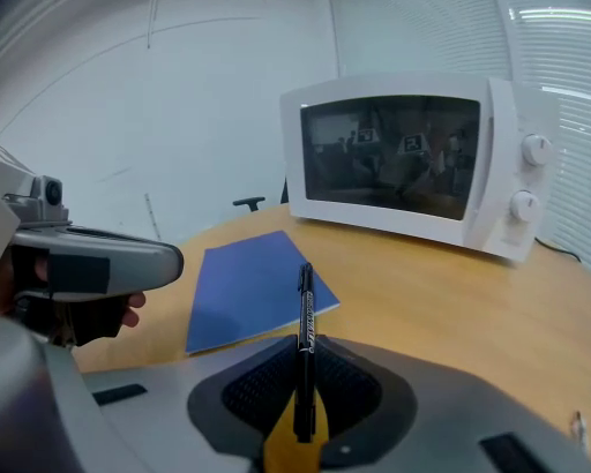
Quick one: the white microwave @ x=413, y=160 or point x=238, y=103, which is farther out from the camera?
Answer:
point x=238, y=103
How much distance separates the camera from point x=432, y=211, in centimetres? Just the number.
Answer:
21.2
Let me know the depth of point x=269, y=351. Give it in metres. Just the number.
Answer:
0.083
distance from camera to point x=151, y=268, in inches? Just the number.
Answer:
3.2
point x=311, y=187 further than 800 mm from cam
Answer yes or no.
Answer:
No.
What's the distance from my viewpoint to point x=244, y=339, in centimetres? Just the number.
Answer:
13.6
